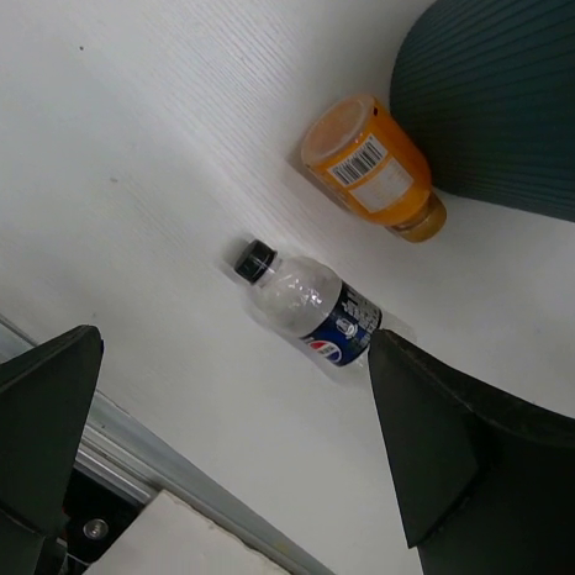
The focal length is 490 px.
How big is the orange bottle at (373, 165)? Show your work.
True span ≈ 12.4 cm
Endpoints: (323, 115), (439, 230)
Span in pixels = √((439 - 323)² + (230 - 115)²) = 163 px
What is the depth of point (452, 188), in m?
0.377
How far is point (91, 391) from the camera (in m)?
0.142
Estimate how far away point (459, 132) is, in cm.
29.3
